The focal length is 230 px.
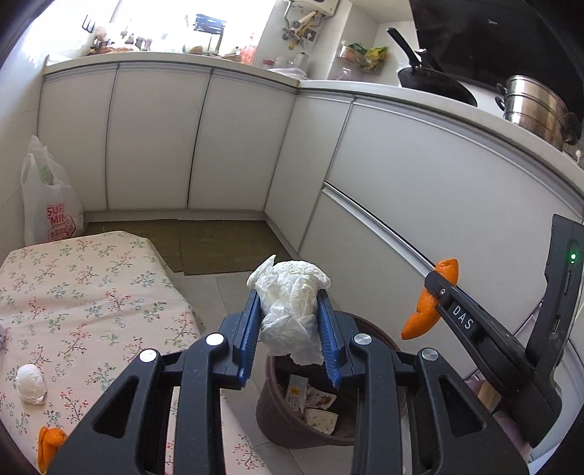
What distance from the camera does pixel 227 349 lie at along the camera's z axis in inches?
2.86

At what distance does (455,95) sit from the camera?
18.92 inches

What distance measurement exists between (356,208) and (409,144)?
0.813ft

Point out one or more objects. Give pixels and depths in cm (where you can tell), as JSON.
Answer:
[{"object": "green mat", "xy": [204, 245], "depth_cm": 94.2}, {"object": "crumpled white tissue", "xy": [290, 292], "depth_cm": 10.8}, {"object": "white plastic bag", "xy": [47, 205]}, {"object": "steel pot", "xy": [537, 110]}, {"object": "brown trash bin", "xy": [277, 420], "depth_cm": 27.5}, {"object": "floral cushion", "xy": [91, 311]}]

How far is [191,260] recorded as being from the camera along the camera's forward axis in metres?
0.832

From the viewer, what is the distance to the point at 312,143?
811 millimetres

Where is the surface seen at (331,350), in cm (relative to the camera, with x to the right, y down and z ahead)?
(1.5, 3.8, 7.1)

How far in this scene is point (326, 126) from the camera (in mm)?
735

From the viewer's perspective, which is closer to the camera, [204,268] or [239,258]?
[204,268]

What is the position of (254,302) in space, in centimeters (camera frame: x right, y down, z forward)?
(-1.6, 3.0, 10.6)

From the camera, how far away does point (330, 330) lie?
0.265 feet

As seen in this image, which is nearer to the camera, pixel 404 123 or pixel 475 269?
pixel 475 269

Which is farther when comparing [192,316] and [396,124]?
[396,124]

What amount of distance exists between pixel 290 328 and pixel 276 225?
39.31 inches

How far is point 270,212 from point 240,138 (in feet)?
1.302

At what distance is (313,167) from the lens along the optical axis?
81.1cm

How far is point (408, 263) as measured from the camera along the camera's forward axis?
0.494 metres

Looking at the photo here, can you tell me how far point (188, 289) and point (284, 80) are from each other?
3.078 feet
